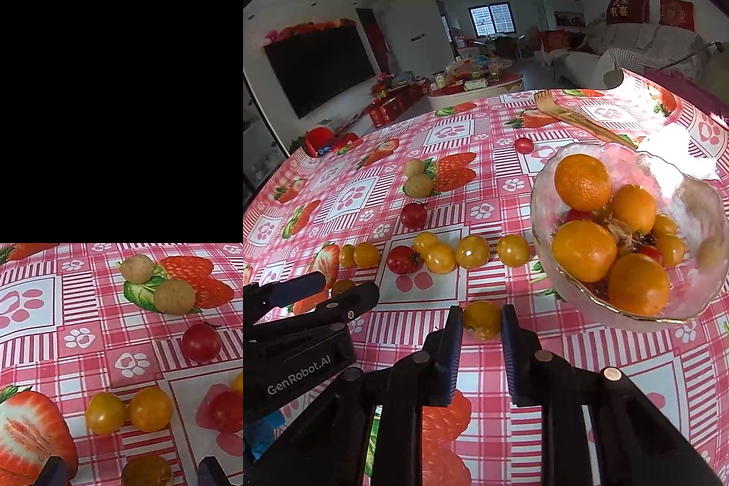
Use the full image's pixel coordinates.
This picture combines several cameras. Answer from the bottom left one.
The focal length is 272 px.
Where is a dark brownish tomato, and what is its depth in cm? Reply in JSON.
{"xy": [146, 479], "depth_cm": 11.1}
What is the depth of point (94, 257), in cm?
22.8
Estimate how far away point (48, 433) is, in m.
0.14
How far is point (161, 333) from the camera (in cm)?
17.3
